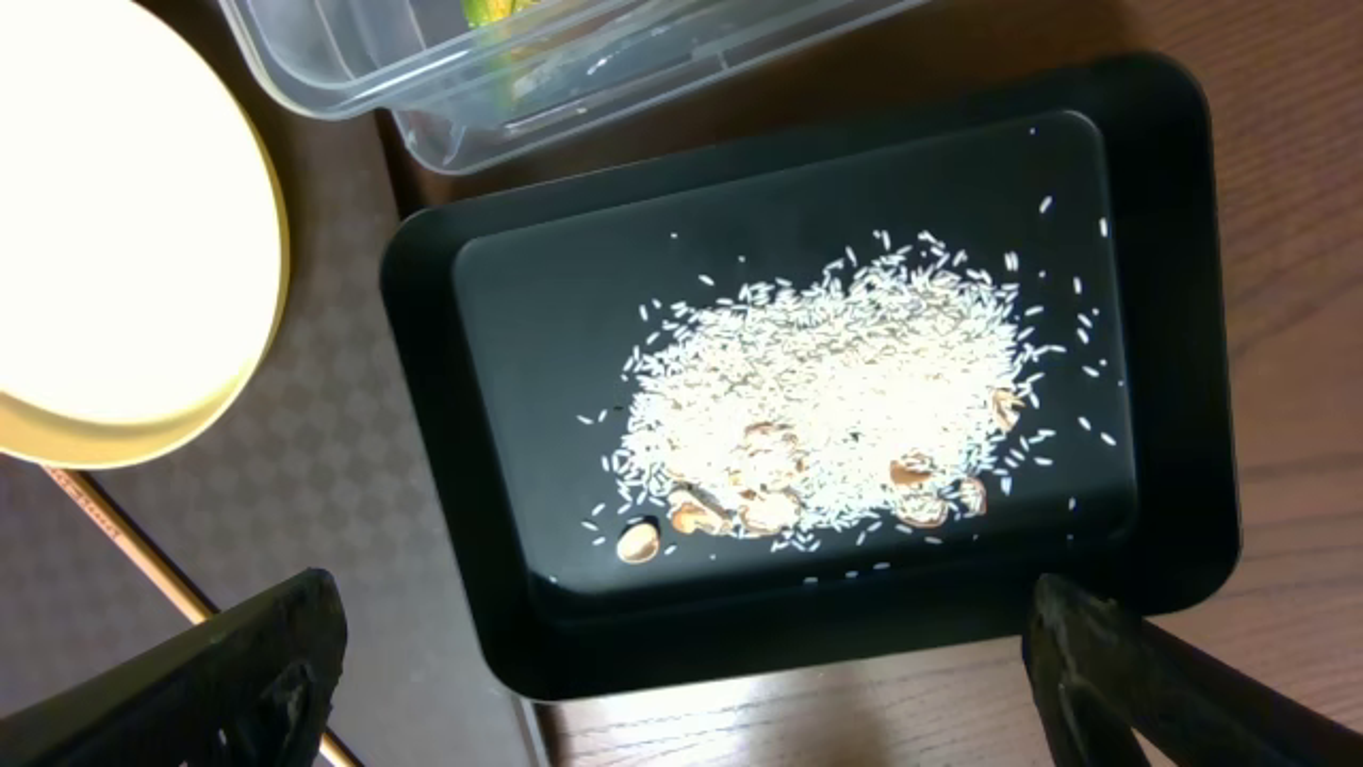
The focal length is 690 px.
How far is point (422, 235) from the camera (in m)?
0.244
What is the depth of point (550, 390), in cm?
27.7
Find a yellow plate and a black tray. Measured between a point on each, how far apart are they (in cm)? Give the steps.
Yellow plate: pixel (143, 231), depth ≈ 27.5 cm
Black tray: pixel (527, 267), depth ≈ 26.8 cm
Difference across the image ≈ 15.7 cm
Depth difference = 27.5 − 26.8 = 0.7 cm
Distance = √(difference across the image² + depth difference²) = √(15.7² + 0.7²) = 15.7 cm
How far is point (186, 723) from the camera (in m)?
0.069
